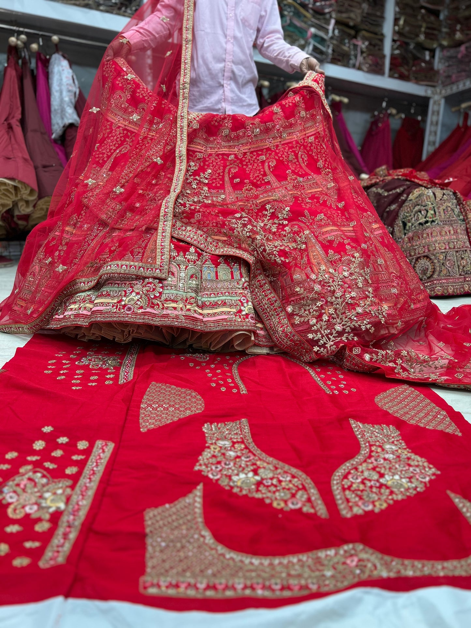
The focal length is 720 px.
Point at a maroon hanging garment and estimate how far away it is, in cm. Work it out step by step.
Position in the image: (38, 140)
Edge pixels: (23, 58), (48, 203)
Apparent span = √((48 - 23)² + (203 - 58)²) = 147 px
True span ≈ 90.0 cm
Distance = focal length × true span / apparent span = 720 × 90.0 / 147 = 440.8 cm
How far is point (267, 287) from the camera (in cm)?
278.5
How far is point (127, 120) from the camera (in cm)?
291.1
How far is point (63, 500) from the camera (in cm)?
169.6
